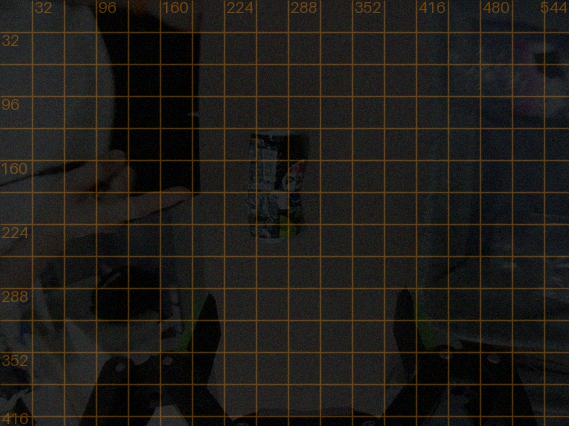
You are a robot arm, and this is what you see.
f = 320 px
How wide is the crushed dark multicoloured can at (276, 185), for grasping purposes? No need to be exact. 0.05 meters
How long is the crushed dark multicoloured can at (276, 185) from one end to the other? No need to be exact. 0.11 meters
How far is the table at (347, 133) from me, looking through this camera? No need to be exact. 0.30 meters
